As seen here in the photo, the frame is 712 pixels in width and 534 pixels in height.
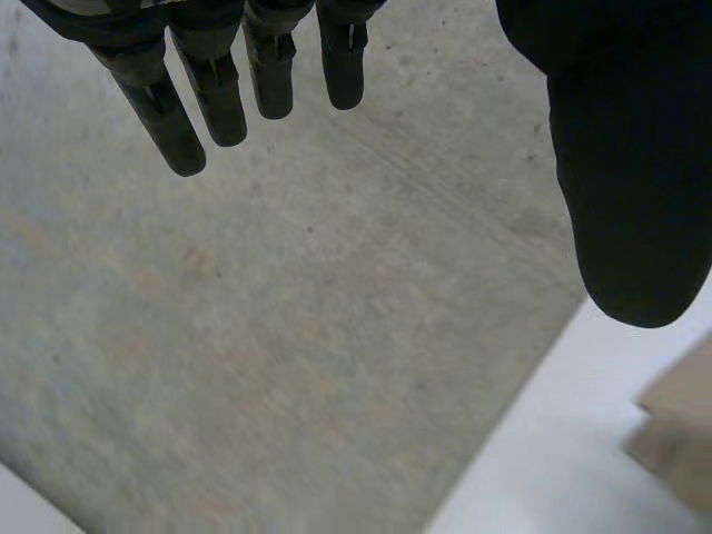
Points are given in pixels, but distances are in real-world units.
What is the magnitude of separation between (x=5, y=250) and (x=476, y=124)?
1.973 ft

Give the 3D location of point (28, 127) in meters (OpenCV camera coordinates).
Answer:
(-0.414, -0.181, 0.545)

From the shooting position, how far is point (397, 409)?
0.511 metres

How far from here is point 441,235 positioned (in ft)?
1.736

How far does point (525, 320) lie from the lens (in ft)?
1.705

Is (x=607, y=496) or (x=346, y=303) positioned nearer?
(x=607, y=496)

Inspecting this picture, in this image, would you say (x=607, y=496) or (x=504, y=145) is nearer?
(x=607, y=496)

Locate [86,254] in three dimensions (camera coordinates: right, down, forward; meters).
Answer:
(-0.330, -0.020, 0.529)

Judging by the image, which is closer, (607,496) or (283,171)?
(607,496)

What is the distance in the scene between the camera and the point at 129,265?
527 millimetres

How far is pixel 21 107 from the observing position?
54.8cm

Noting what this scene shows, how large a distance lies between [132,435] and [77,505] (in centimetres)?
10.1

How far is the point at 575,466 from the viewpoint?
1.157ft

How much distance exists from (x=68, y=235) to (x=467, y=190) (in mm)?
492

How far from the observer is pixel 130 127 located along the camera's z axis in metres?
0.543

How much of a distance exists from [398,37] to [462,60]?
0.281ft

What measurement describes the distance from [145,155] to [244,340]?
26.2 cm

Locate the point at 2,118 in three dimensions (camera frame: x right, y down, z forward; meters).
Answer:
(-0.447, -0.192, 0.547)

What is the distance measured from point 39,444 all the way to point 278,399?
28.6 centimetres

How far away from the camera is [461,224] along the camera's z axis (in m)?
0.530

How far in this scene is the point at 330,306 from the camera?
52.2cm
